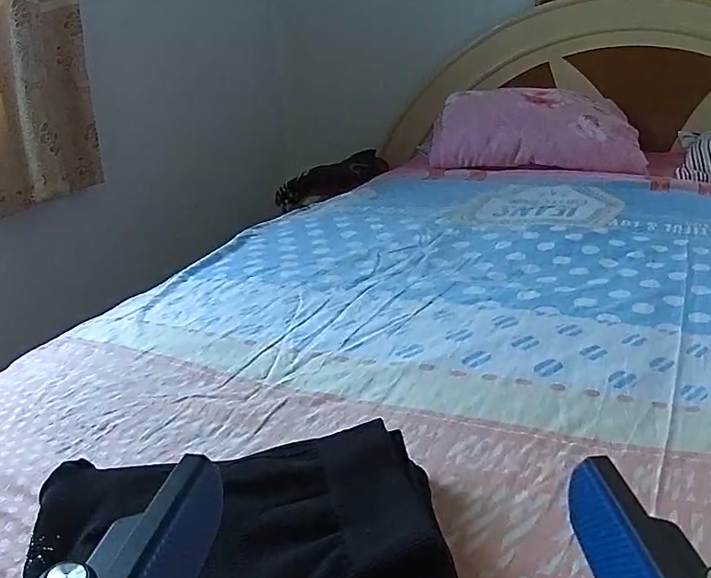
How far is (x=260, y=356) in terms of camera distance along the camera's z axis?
2.102 feet

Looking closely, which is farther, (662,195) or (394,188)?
(394,188)

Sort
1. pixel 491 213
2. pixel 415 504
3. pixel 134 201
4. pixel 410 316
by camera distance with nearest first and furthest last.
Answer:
pixel 415 504
pixel 410 316
pixel 491 213
pixel 134 201

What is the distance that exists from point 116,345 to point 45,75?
1.011 meters

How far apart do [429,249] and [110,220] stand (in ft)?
3.742

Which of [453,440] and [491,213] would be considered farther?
[491,213]

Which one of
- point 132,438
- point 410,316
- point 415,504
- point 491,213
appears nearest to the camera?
point 415,504

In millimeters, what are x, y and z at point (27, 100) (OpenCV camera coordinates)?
(-835, -481, 1199)

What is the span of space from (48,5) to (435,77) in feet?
4.327

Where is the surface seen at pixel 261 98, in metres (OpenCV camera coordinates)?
(-0.383, -0.767, 2.172)

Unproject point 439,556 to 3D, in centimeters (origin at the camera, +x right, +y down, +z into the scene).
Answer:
(4.8, 15.6, 30.2)

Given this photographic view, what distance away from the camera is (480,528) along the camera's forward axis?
0.360 m

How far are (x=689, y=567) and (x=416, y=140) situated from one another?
2047 mm

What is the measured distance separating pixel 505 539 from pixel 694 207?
3.249 ft

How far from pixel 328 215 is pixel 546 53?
40.80 inches

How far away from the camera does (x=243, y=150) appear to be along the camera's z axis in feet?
6.948

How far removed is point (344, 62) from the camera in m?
2.099

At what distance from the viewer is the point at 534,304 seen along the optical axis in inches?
26.84

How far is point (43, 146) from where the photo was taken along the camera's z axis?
1.254 meters

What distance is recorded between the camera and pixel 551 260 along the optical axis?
0.831 m

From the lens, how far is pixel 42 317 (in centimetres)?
145.2

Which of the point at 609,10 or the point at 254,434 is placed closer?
the point at 254,434

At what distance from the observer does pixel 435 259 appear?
884 millimetres
